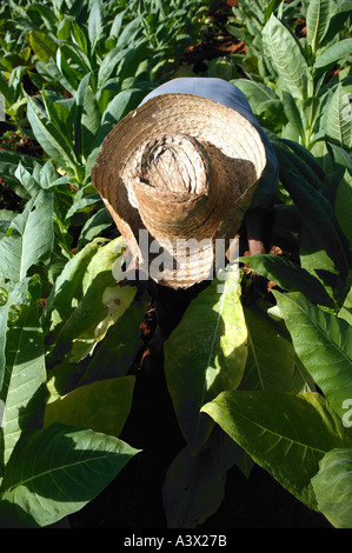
What's the camera's distance to the large green leaf at (205, 354)? Answer: 1.6 m
What's the camera's distance to the blue shirt at (240, 107)? Answer: 1.6 m
What's the camera's distance to the straw hat at (179, 182)? Answer: 1.5 m
What's the camera's distance to the hat crown at (176, 165)? Answer: 1.5 m
What's the camera's distance to the point at (230, 325)? Answer: 1.6 m
